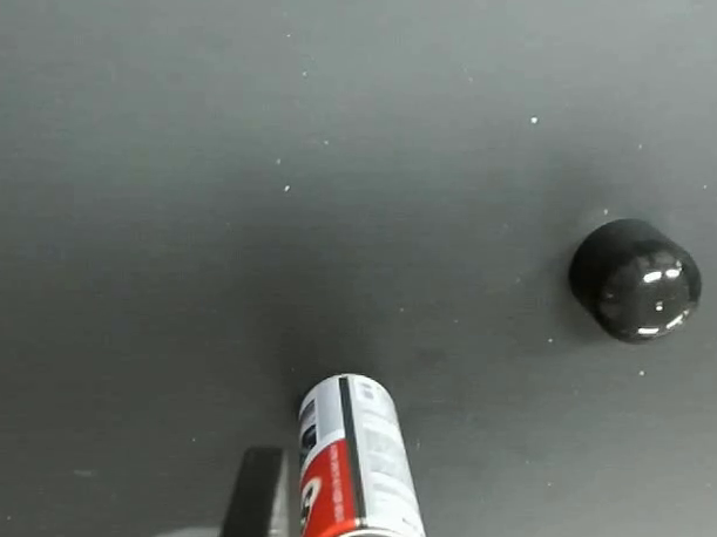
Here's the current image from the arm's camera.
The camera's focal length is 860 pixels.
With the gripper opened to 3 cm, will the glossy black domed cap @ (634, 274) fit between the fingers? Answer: no
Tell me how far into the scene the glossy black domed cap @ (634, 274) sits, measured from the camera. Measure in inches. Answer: about 15.7 in
